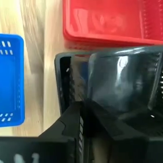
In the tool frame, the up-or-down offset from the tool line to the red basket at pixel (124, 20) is 6.6 centimeters up.
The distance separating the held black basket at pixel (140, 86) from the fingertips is 11.9 centimeters.
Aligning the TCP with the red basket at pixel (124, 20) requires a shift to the right.
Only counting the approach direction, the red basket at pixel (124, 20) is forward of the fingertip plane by 15.9 centimeters.
